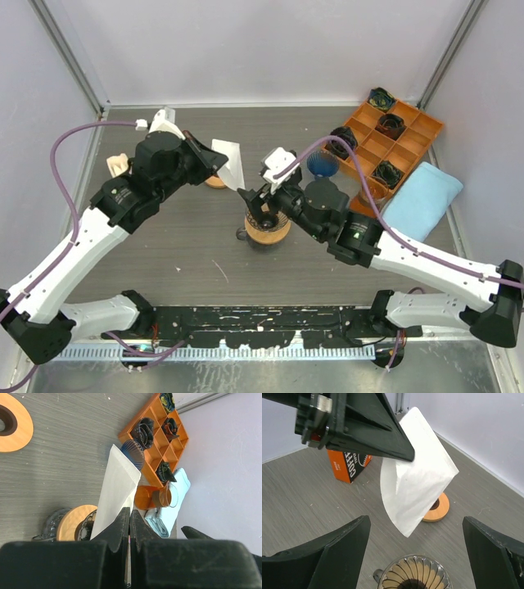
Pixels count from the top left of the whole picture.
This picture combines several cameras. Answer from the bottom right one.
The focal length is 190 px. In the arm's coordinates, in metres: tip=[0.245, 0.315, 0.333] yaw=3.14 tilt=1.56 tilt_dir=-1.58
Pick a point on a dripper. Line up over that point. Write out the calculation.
Dripper: pixel (415, 581)
Going straight down, the gripper lands at: (399, 586)
Gap right in the image ≈ 0.027 m
Gap up in the image ≈ 0.010 m
Image right, in the arm's axes = (cos(yaw), sin(yaw)) = (cos(3.14), sin(3.14)) = (-1.000, 0.002)
Image up, in the arm's axes = (-sin(yaw), cos(yaw)) = (-0.002, -1.000)
Move = gap right × image right + gap up × image up = 0.027 × (-1.000, 0.002) + 0.010 × (-0.002, -1.000) = (-0.027, -0.010) m
Goal = tip + move = (0.245, 0.315) + (-0.027, -0.010) = (0.218, 0.305) m
Distance to move = √((-0.027)² + (-0.010)²) = 0.029 m
Lined up to begin with (within 0.02 m)? 0.029 ≥ 0.02, so no
